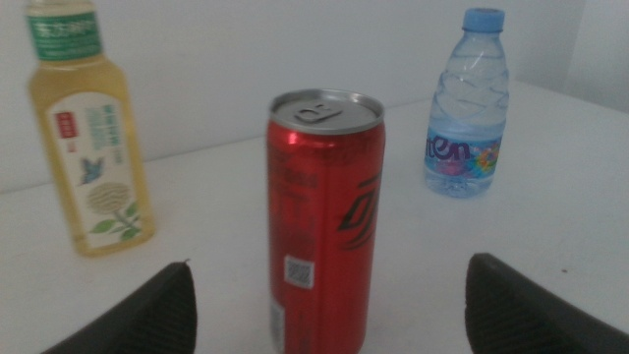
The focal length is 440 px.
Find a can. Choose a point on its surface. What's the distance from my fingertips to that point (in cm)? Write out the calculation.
Where the fingertips would meet: pixel (329, 293), depth ≈ 11.9 cm
Can: pixel (321, 221), depth ≈ 20.0 cm
Forward = object depth - fingertip depth = 20.0 - 11.9 = 8.1 cm
Right of the fingertips ≈ -0.1 cm
Down from the fingertips ≈ -1.1 cm
Total distance = sqrt(forward^2 + right^2 + down^2) = sqrt(8.1^2 + (-0.1)^2 + (-1.1)^2) = 8.2 cm
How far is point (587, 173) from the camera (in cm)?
46.8
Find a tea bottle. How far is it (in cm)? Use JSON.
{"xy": [89, 133], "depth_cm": 29.5}
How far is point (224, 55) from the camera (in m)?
0.494
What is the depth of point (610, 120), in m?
0.597
